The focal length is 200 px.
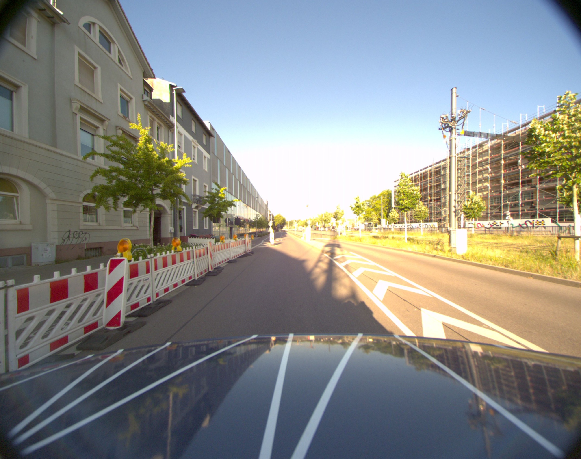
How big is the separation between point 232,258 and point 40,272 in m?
7.24

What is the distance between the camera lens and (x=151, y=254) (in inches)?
389

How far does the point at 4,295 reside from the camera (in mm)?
5437

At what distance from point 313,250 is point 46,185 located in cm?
1485

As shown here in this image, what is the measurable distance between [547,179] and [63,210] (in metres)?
20.1

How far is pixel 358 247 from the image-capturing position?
1742 cm

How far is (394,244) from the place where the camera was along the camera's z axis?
17682mm

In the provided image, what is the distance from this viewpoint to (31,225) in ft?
27.8

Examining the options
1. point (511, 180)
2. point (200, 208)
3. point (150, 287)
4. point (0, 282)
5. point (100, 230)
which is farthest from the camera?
point (511, 180)

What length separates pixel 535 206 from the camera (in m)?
37.1

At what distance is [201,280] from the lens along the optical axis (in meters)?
6.69

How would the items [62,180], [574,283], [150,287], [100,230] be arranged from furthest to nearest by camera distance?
[100,230]
[62,180]
[574,283]
[150,287]

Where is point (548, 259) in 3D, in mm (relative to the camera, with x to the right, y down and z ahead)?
(8978, 969, 7128)

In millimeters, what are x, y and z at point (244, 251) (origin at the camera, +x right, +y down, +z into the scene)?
(-2972, 1236, 12938)

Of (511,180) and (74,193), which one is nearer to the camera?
(74,193)

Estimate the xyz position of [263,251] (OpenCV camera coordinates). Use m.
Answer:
(-2.21, 1.57, 16.25)

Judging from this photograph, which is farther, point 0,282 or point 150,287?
point 0,282

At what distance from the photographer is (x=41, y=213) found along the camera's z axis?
29.0 ft

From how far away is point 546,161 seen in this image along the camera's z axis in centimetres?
752

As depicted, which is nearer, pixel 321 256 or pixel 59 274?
pixel 59 274

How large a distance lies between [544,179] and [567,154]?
1.05 meters

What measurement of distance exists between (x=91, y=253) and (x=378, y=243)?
20.2 m

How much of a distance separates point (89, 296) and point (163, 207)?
55.8ft
